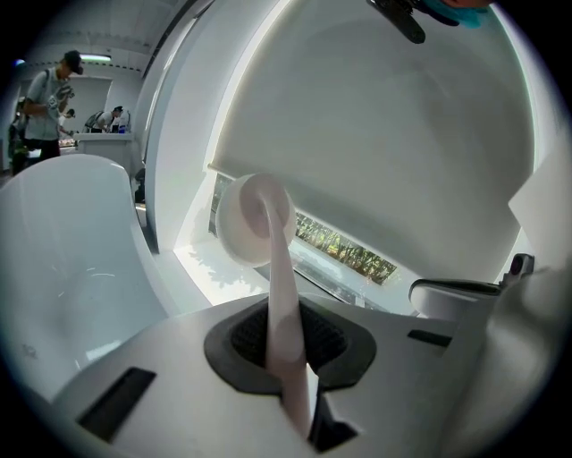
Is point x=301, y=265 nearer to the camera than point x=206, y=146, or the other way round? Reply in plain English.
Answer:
Point x=206, y=146, it seems.
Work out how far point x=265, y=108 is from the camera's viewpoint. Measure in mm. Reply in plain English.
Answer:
Looks like 265 mm.
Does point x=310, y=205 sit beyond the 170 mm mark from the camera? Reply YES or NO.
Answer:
YES
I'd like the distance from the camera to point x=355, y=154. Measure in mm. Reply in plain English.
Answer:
It's 203 mm away.
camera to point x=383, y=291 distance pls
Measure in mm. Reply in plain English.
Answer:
I'd say 451 mm.
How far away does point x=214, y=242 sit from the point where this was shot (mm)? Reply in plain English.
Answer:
558 mm or so.
